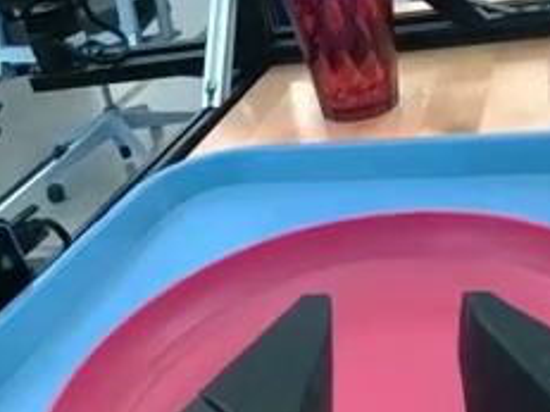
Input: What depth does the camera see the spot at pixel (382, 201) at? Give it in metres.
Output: 0.479 m
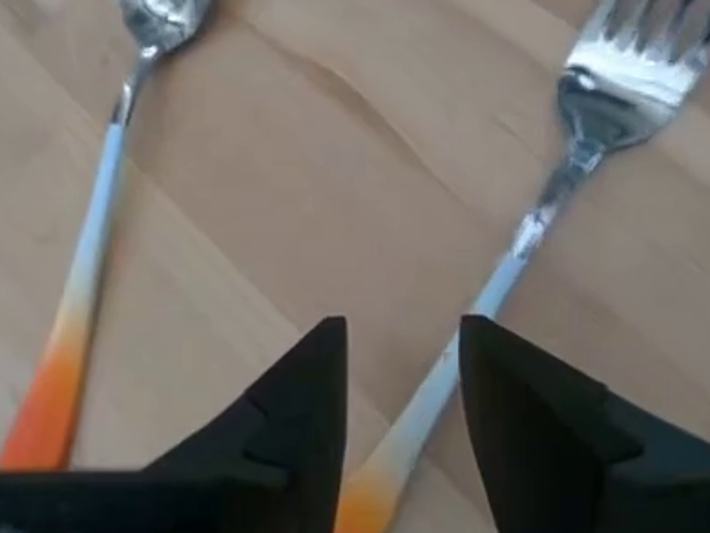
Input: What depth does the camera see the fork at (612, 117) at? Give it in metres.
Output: 0.112 m
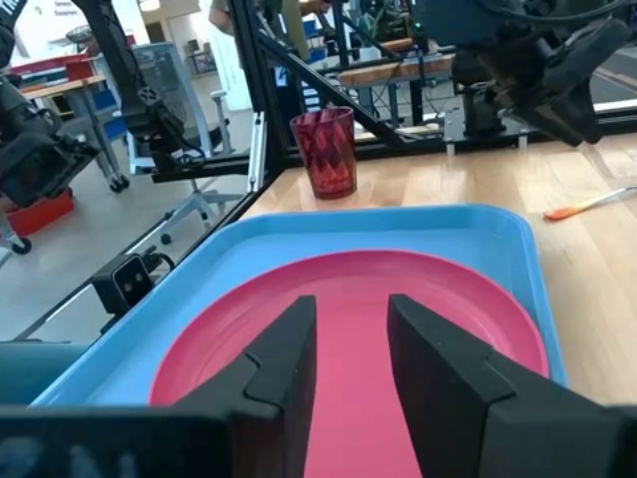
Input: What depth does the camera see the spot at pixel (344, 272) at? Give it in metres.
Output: 0.388 m
